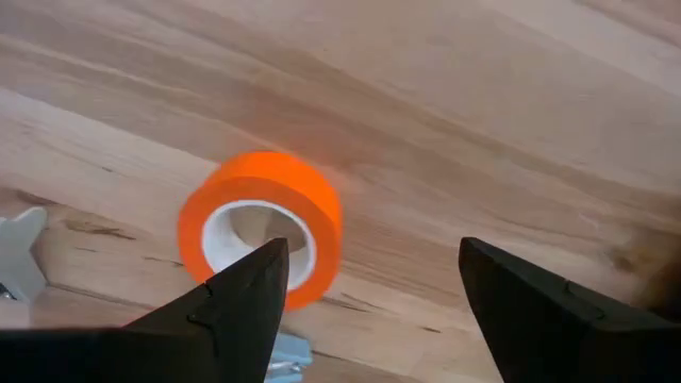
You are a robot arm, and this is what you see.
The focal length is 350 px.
Identify the one closer to the camera: the point at x=455, y=331 or the point at x=399, y=122.
The point at x=399, y=122.
Identify the one closer to the camera: the point at x=219, y=300 or the point at x=204, y=94.
The point at x=219, y=300.
Identify the one closer to the camera: the point at x=491, y=20 or the point at x=336, y=194.
The point at x=491, y=20.
